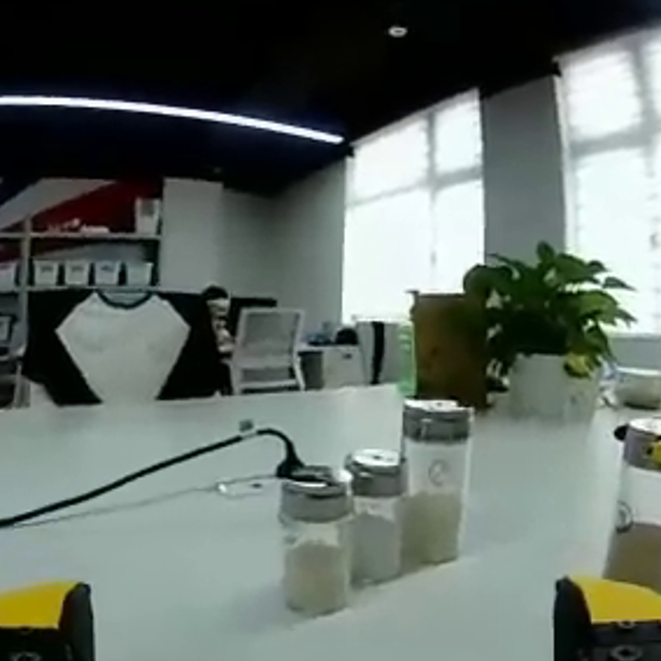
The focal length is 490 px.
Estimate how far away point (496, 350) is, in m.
1.024
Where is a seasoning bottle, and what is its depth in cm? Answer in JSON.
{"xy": [315, 494], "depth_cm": 27.9}
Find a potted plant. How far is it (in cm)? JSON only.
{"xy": [552, 308], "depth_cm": 94.2}
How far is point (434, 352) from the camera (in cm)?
112.6
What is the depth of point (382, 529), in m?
0.327
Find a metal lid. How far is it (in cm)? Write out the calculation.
Location: (434, 422)
Edge pixels: (403, 421), (471, 421)
Span in the image = 471 - 403 = 68 px
True span: about 5.0 cm
Depth = focal length * true span / span in the image = 490 * 5.0 / 68 = 36.0 cm
